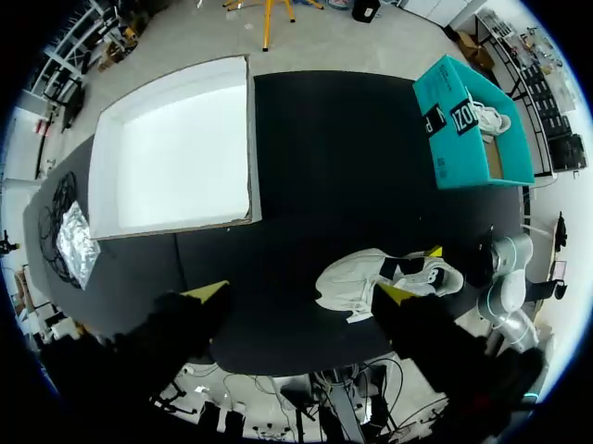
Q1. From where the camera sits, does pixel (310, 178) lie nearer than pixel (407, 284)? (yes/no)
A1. No

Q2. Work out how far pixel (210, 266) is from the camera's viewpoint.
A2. 34.2 cm

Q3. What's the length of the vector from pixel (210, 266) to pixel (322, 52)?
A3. 57.9 cm

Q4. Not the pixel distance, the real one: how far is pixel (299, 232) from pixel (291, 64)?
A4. 40.0 cm

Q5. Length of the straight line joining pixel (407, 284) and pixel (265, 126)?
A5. 37.7 cm

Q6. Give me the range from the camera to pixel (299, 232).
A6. 35.2 cm

